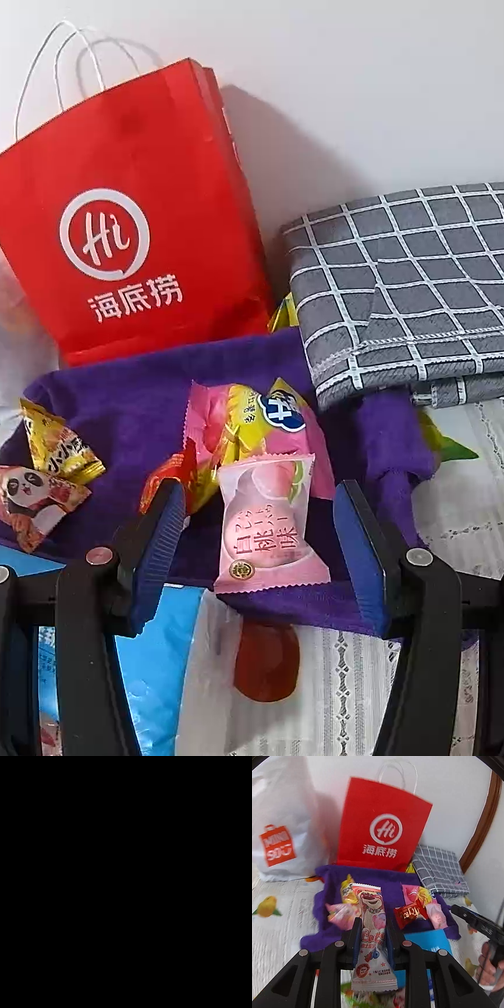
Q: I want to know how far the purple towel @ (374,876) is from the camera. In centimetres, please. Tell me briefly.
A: About 34.4 cm.
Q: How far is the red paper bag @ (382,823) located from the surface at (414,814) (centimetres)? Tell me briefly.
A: 9.1 cm
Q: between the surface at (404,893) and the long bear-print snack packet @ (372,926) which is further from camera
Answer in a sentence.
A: It would be the surface at (404,893).
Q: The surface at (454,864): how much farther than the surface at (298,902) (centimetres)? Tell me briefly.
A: 28.5 cm, approximately.
